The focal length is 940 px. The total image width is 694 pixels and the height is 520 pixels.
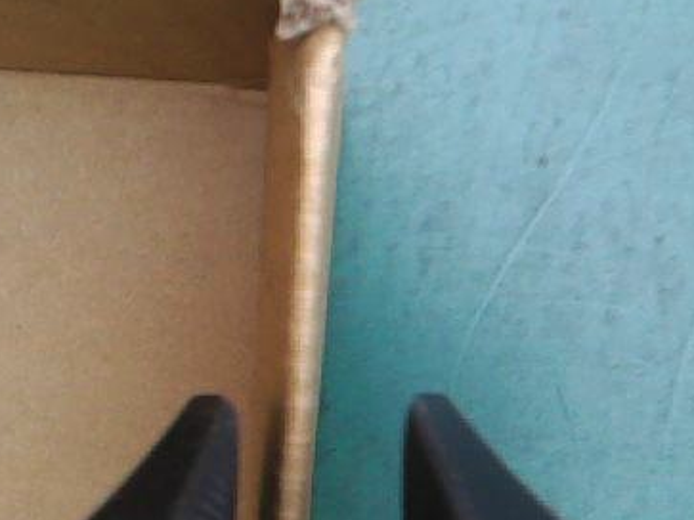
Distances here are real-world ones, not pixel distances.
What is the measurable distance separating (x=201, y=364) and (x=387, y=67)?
8.1cm

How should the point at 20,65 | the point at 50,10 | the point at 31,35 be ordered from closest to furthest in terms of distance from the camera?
the point at 50,10 → the point at 31,35 → the point at 20,65

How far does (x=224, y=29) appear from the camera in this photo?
16.5cm

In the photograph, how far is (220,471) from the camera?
0.107m

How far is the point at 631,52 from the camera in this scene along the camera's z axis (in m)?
0.219

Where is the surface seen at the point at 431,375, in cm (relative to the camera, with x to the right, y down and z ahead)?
(1.9, 2.7, 22.0)

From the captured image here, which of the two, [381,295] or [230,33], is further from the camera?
[381,295]

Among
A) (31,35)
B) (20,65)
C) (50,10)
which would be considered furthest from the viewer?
(20,65)

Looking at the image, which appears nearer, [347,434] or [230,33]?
[230,33]

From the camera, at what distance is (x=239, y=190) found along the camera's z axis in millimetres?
218

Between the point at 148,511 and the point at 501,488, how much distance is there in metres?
0.035

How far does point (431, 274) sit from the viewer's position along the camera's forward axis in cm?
22.0

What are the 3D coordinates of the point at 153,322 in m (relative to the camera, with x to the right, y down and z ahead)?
(-0.045, 0.014, 0.219)

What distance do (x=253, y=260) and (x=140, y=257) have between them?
26mm

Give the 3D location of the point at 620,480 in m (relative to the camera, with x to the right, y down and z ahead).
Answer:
(0.061, 0.050, 0.220)

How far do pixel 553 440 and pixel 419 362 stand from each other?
3.5cm

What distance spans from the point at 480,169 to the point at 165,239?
0.075 meters

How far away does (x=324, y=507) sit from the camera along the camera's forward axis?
0.722 feet

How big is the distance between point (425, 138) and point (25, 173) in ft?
0.308

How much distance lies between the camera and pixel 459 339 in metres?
0.220

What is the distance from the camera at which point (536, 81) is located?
219mm

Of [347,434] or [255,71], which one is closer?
[255,71]

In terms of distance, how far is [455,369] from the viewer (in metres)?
0.220
